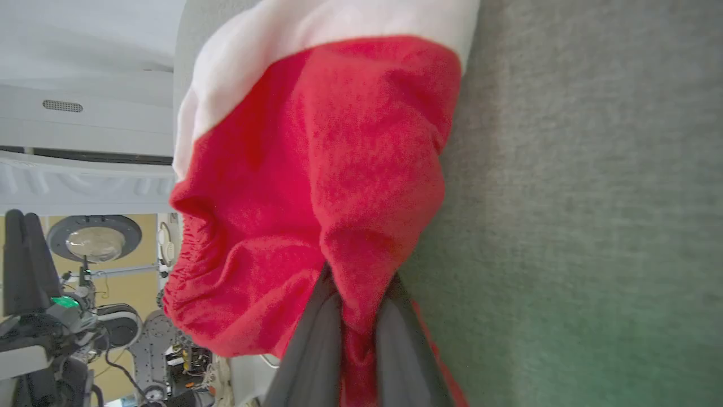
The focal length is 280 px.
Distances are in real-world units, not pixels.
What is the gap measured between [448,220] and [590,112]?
0.049m

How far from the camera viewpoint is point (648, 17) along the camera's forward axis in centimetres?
5.9

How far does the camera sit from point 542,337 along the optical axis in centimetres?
8.1

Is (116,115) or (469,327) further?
(116,115)

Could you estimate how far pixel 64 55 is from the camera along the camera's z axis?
0.791 m

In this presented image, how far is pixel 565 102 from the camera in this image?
0.072 meters

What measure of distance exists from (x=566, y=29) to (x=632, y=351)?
84 mm

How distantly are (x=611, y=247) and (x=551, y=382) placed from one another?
0.044 m

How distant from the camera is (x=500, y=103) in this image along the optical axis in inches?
3.25

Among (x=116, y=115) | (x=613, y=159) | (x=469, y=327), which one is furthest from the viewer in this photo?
(x=116, y=115)

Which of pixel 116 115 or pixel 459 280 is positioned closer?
pixel 459 280

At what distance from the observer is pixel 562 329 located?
77 millimetres

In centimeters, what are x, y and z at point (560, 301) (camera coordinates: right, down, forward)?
(5.6, 2.8, 7.7)

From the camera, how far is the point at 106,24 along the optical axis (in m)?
0.682

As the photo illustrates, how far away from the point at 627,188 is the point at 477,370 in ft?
0.239

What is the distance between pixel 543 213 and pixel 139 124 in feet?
3.837

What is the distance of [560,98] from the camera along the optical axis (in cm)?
7.3

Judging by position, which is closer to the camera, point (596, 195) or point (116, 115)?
point (596, 195)

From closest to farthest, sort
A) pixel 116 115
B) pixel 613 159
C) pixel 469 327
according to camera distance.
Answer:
pixel 613 159, pixel 469 327, pixel 116 115

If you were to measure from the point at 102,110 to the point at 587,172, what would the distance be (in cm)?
125.0

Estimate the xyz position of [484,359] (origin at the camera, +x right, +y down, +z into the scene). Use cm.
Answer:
(4.3, 5.4, 9.3)

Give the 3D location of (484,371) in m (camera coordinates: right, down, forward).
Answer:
(0.043, 0.058, 0.094)

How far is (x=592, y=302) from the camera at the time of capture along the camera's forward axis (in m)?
0.071
